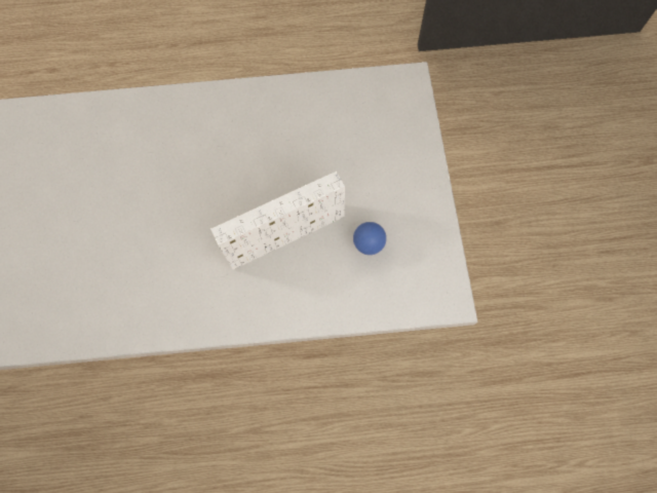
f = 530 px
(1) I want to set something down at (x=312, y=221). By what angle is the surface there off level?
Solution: 90°.
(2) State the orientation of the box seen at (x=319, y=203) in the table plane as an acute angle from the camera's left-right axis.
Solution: 27°.
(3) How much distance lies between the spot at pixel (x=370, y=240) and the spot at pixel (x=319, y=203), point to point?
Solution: 12.2 cm.
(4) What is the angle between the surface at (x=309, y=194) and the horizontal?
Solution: 1°.
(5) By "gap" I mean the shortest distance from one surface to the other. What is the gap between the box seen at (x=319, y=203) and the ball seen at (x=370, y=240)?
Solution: 4.6 cm.
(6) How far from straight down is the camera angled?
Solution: 21°.
